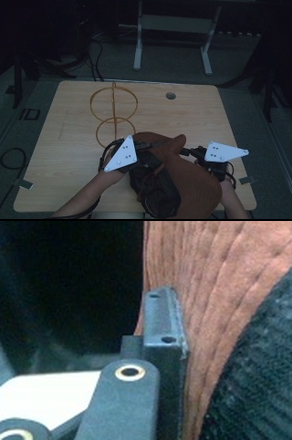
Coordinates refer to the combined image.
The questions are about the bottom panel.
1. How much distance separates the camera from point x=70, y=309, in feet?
It's about 5.5 feet away.
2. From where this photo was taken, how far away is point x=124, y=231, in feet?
Depth: 4.6 feet.
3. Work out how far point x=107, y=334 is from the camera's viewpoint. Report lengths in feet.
It's 5.5 feet away.
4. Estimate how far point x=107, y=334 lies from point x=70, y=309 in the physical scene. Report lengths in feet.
It's about 0.7 feet.
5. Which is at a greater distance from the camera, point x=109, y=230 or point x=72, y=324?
point x=72, y=324
